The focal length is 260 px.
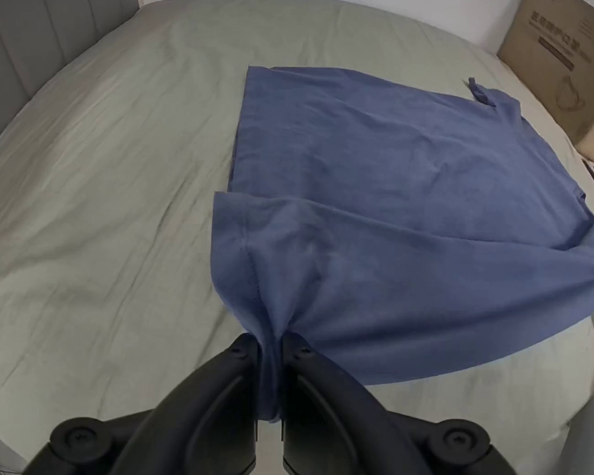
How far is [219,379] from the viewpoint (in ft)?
0.235

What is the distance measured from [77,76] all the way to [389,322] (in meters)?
0.615

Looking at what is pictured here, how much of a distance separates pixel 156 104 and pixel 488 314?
421mm

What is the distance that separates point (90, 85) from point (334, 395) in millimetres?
511

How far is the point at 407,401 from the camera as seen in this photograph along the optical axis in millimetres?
149

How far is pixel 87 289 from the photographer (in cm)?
15.9

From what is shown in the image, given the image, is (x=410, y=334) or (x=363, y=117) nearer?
(x=410, y=334)

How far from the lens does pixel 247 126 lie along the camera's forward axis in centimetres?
25.6

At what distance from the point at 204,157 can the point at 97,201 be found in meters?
0.115

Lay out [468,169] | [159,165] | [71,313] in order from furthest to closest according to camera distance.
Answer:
[468,169] → [159,165] → [71,313]

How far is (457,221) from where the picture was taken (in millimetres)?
223

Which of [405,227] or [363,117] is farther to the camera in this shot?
[363,117]

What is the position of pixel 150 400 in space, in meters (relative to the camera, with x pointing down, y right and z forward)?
(0.113, -0.096, 0.135)

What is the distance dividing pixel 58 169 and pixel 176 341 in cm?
24.9

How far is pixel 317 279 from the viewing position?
17.0cm

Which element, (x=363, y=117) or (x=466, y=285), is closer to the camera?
(x=466, y=285)

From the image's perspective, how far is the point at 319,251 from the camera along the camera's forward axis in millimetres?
182

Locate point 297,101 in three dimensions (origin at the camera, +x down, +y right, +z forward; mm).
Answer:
(-163, 3, 284)

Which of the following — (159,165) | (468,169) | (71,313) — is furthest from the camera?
(468,169)

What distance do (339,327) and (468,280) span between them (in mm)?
124

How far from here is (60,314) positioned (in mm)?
145

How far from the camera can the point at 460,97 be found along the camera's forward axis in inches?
13.99

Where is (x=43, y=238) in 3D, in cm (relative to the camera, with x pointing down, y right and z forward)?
(0.5, -24.3, 16.7)
